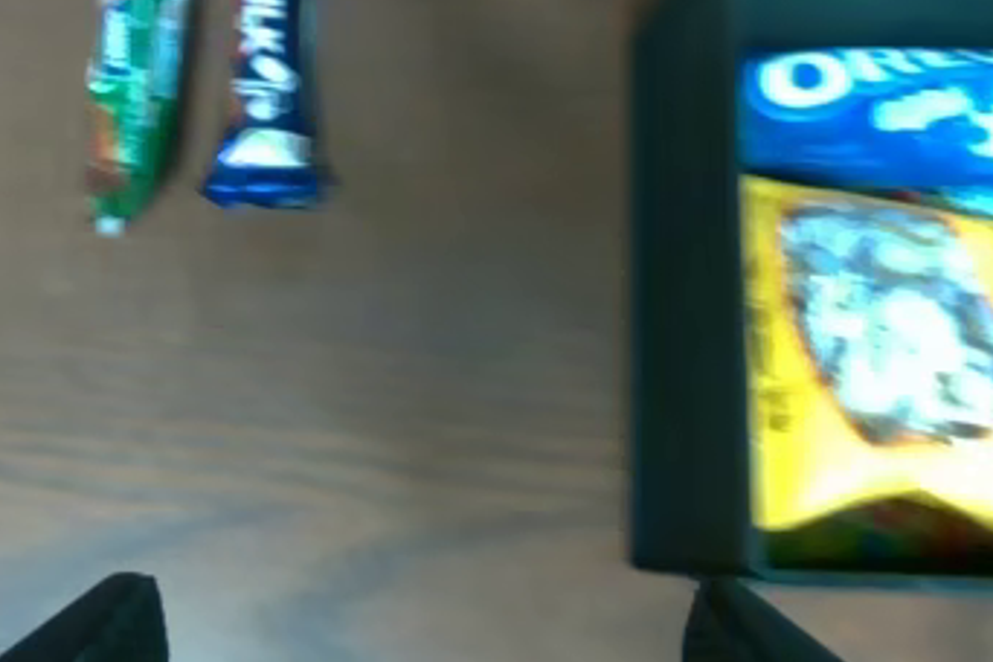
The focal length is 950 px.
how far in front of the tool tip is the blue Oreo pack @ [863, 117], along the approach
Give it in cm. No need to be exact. 22 cm
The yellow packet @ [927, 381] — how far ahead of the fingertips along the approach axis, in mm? 148 mm
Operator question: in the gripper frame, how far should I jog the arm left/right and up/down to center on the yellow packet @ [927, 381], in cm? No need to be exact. right 14 cm, then down 6 cm
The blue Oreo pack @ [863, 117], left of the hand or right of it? right
